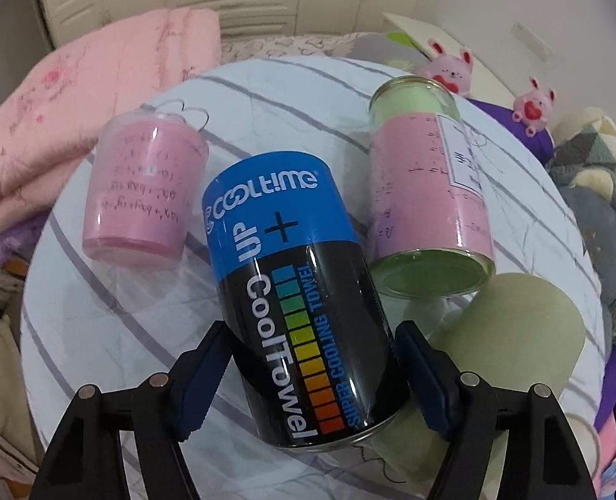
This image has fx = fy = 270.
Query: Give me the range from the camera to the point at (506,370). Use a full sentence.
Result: Seen from the camera, the point at (506,370) lies at a depth of 7.7 centimetres.
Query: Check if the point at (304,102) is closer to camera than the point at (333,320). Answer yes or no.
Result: No
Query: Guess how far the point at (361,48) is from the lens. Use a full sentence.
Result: Relative to the camera, the point at (361,48) sits at a depth of 84.4 centimetres.
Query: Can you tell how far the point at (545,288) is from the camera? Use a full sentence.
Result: The camera sees the point at (545,288) at a depth of 8.7 centimetres.
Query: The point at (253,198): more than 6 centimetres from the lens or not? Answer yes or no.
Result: Yes
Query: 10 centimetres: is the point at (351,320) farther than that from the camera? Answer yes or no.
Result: No
